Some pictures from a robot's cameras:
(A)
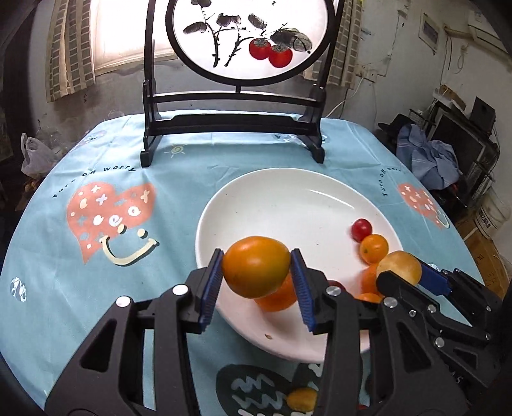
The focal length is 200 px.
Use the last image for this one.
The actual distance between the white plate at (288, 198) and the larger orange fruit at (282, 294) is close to 15.4 centimetres.
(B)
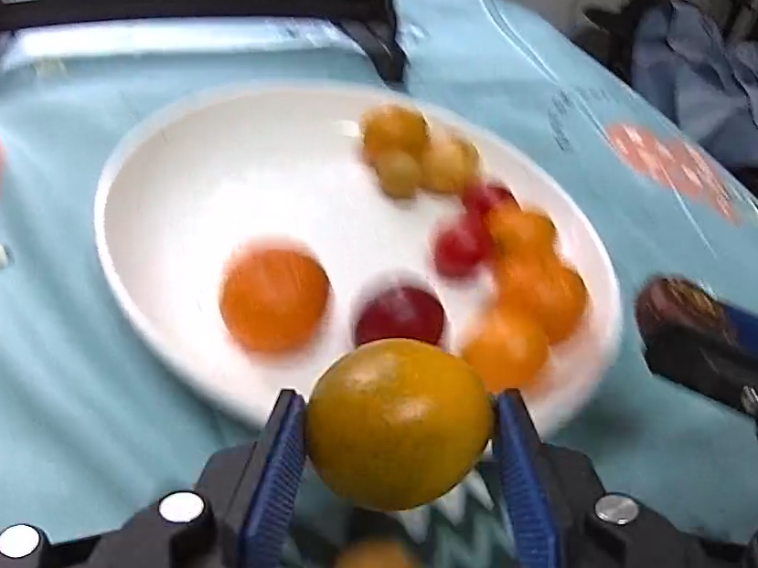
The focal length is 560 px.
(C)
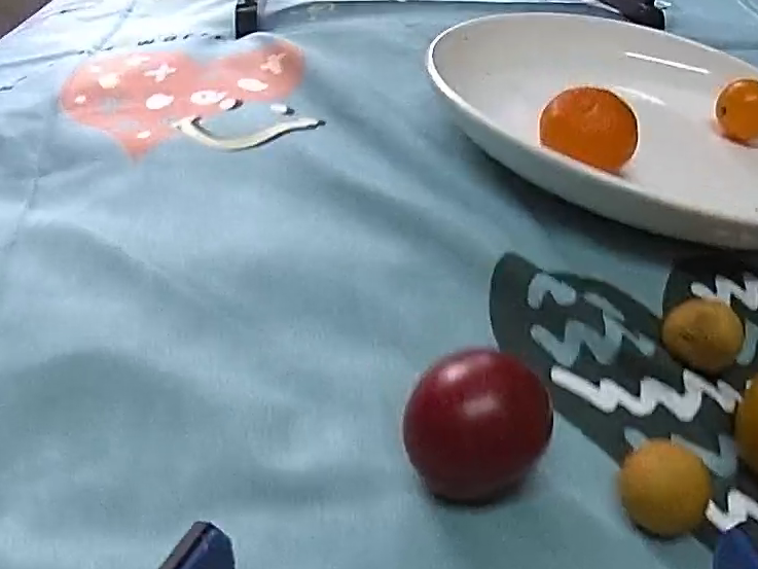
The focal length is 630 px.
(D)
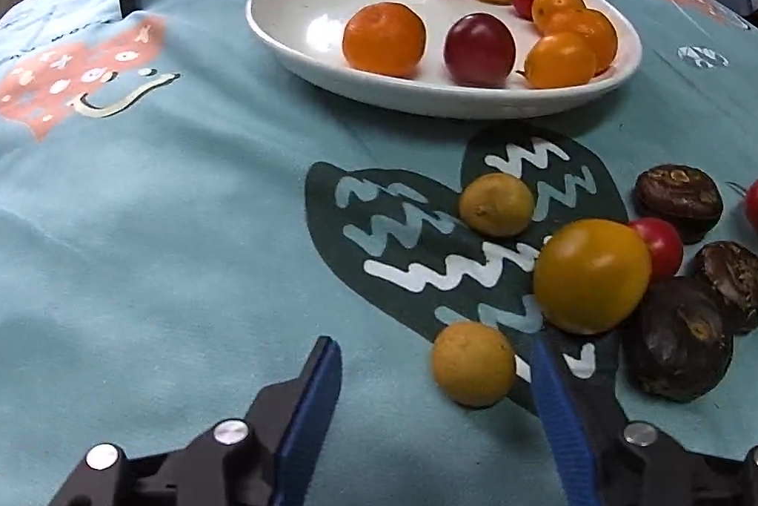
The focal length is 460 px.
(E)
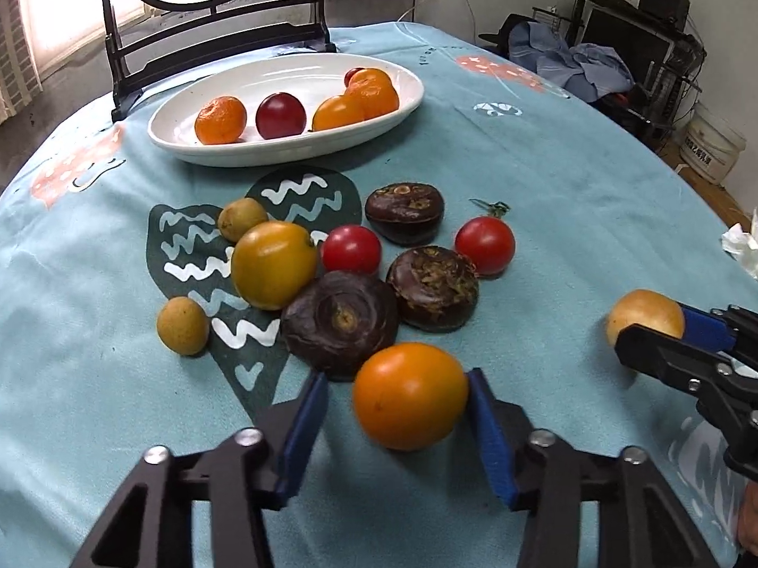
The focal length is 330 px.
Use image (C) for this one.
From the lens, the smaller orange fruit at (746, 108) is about 33.2 centimetres away.
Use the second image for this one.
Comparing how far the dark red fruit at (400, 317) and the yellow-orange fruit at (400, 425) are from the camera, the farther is the dark red fruit.
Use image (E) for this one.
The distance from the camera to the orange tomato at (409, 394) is 9.6 centimetres.
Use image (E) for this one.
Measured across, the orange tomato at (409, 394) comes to 3.9 centimetres.
